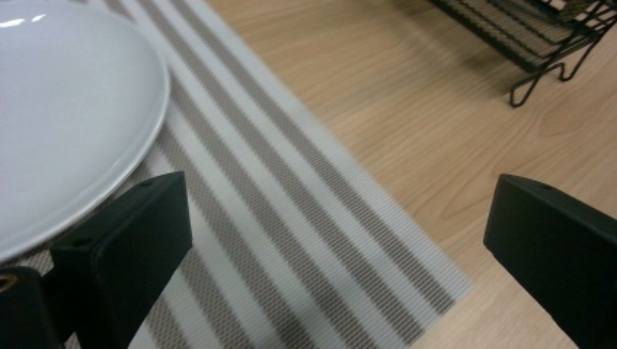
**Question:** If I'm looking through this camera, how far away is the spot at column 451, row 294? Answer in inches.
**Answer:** Approx. 6.3 inches.

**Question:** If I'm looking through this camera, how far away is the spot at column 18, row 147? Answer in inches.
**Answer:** Approx. 7.2 inches.

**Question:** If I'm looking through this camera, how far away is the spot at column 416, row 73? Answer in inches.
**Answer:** Approx. 9.6 inches.

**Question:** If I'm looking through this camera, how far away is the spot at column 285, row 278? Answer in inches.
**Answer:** Approx. 6.2 inches.

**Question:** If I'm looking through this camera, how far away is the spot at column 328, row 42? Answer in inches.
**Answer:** Approx. 10.1 inches.

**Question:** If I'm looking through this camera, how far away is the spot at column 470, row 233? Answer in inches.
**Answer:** Approx. 7.0 inches.

